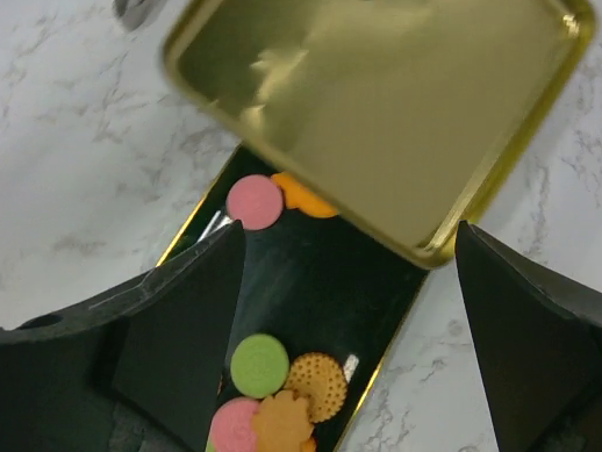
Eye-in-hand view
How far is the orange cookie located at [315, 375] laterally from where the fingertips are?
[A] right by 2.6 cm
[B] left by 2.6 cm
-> B
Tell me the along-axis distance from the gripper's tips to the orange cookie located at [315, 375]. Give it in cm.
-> 2.3 cm
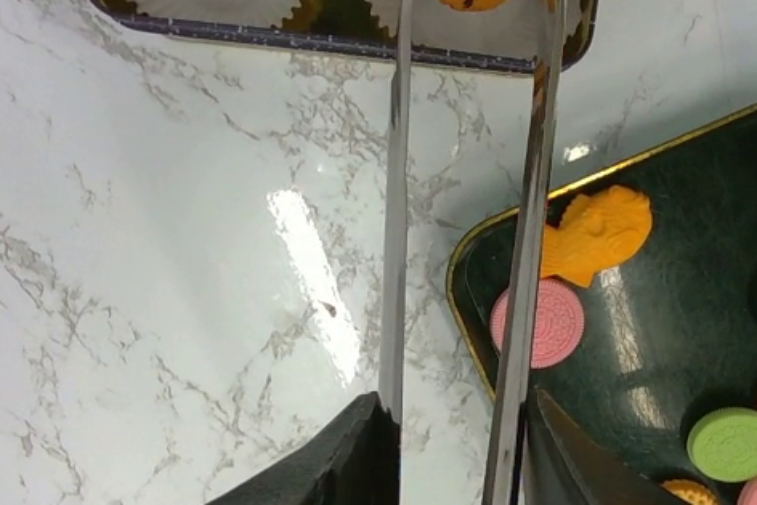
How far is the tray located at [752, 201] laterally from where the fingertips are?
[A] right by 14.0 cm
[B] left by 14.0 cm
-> A
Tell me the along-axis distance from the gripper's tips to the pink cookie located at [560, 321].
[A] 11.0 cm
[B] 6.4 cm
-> A
